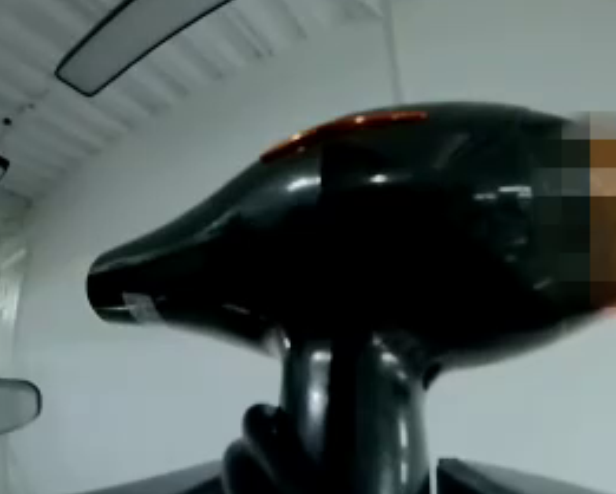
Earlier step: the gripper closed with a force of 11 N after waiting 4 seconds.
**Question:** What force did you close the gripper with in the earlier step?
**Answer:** 11 N.

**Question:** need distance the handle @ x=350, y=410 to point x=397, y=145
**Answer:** around 2.8 in

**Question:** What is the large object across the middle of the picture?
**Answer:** It is a black hair dryer.

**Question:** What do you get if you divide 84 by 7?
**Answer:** Dividing 84 by 7 gives 12.

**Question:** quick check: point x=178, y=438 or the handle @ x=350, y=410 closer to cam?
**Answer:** the handle @ x=350, y=410

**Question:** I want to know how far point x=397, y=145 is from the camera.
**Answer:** around 3.7 in

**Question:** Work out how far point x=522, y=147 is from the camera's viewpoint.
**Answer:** around 3.4 in

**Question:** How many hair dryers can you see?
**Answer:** Just one.

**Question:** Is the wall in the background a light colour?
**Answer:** Yes, it is.

